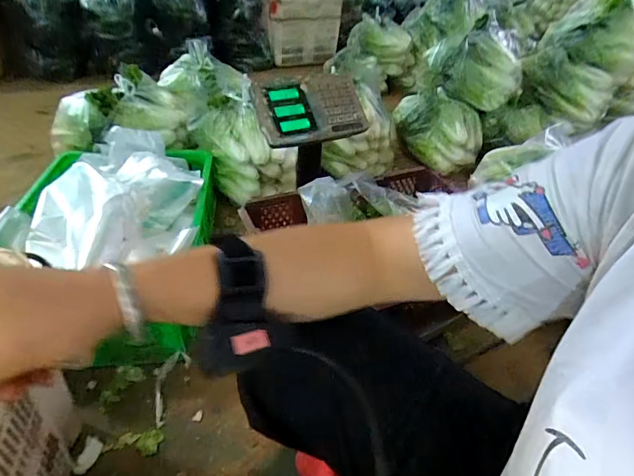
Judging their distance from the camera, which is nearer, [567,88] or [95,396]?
[95,396]

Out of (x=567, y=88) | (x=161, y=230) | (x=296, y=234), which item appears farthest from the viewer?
(x=567, y=88)

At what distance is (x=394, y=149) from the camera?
52.67 inches

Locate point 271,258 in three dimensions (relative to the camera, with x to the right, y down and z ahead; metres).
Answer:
(-0.036, 0.016, 0.314)

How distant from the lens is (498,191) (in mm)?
260

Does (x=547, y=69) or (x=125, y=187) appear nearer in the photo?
(x=125, y=187)

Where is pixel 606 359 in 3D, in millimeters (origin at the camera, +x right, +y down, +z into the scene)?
(144, 60, 195)

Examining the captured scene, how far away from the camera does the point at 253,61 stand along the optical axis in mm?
2049

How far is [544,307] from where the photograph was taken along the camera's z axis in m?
0.27

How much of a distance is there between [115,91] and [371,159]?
0.78m

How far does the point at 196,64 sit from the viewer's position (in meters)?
1.27

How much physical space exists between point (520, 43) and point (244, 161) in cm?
129.2

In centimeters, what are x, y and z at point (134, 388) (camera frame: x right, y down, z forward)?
(-32.9, 27.1, 70.4)

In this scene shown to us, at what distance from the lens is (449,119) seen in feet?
4.45

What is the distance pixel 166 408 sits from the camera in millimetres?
675

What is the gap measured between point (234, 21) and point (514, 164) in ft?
4.54

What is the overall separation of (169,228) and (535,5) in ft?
7.80

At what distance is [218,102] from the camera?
41.11 inches

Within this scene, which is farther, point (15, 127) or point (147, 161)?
point (15, 127)

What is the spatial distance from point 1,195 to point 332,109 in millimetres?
1023

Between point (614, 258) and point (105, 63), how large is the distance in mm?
2277

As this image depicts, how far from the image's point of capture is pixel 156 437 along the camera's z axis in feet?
2.10

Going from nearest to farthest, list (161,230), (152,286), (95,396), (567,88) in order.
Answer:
1. (152,286)
2. (95,396)
3. (161,230)
4. (567,88)
